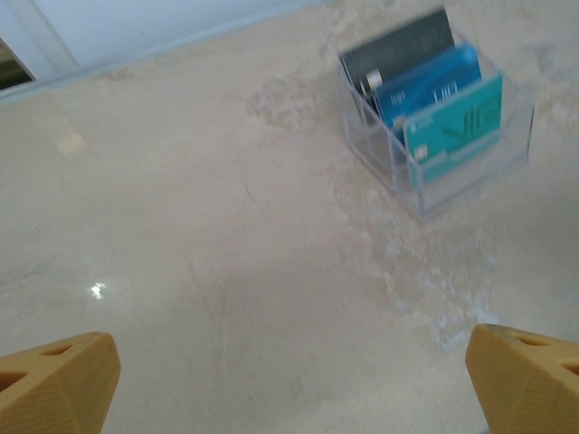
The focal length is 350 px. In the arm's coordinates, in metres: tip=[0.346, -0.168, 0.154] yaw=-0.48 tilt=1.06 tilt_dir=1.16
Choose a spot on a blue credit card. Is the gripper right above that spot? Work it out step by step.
Blue credit card: at (443, 76)
Going straight down, the gripper lands at: (314, 403)
Error right in the image ≈ 0.105 m
Error up in the image ≈ 0.203 m
Image right, in the arm's axes = (cos(yaw), sin(yaw)) = (cos(-0.48), sin(-0.48)) = (0.887, -0.462)
Image up, in the arm's axes = (-sin(yaw), cos(yaw)) = (0.462, 0.887)
Move = error right × image right + error up × image up = 0.105 × (0.887, -0.462) + 0.203 × (0.462, 0.887) = (0.187, 0.132) m
Target = tip + move = (0.346, -0.168) + (0.187, 0.132) = (0.533, -0.036) m
Distance to move = √(0.187² + 0.132²) = 0.229 m
Lined up (within 0.02 m)? 0.229 ≥ 0.02, so no
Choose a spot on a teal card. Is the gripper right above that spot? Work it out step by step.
Teal card: at (449, 133)
Going straight down, the gripper lands at: (314, 403)
Error right in the image ≈ 0.104 m
Error up in the image ≈ 0.166 m
Image right, in the arm's axes = (cos(yaw), sin(yaw)) = (cos(-0.48), sin(-0.48)) = (0.887, -0.462)
Image up, in the arm's axes = (-sin(yaw), cos(yaw)) = (0.462, 0.887)
Move = error right × image right + error up × image up = 0.104 × (0.887, -0.462) + 0.166 × (0.462, 0.887) = (0.169, 0.099) m
Target = tip + move = (0.346, -0.168) + (0.169, 0.099) = (0.515, -0.069) m
Distance to move = √(0.169² + 0.099²) = 0.196 m
Lined up (within 0.02 m)? 0.196 ≥ 0.02, so no
